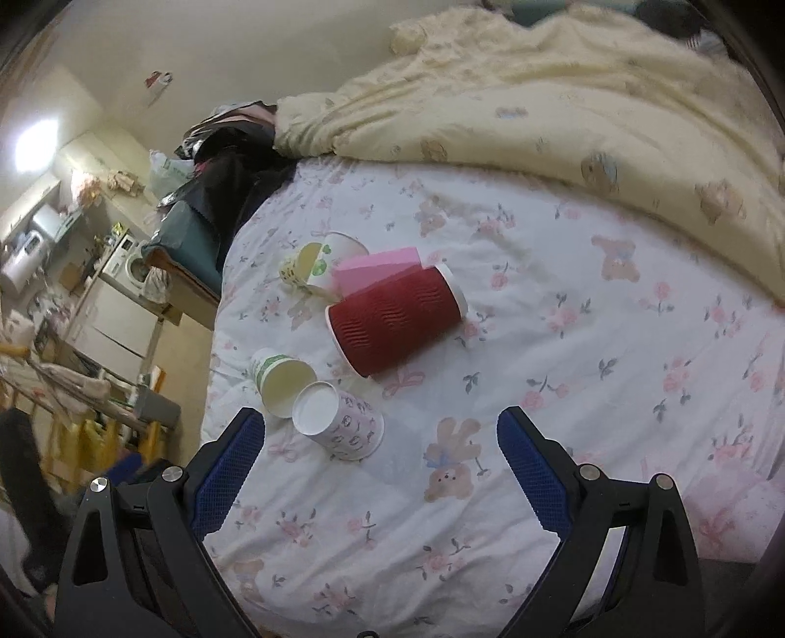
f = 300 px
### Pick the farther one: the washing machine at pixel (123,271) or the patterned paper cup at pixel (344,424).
The washing machine

